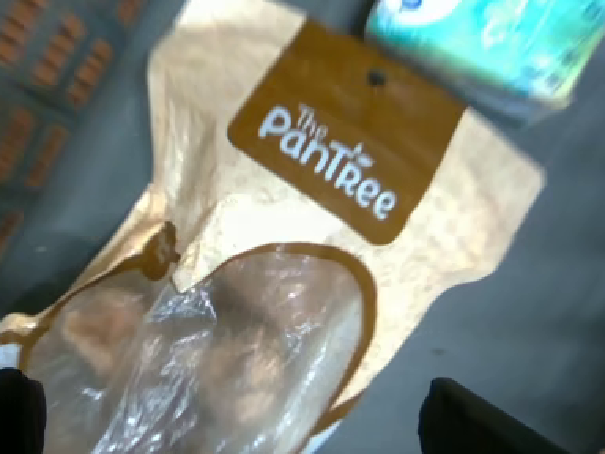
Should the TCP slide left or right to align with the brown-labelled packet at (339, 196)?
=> Right.
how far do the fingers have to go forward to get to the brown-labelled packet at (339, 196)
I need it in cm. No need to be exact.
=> Around 9 centimetres forward.
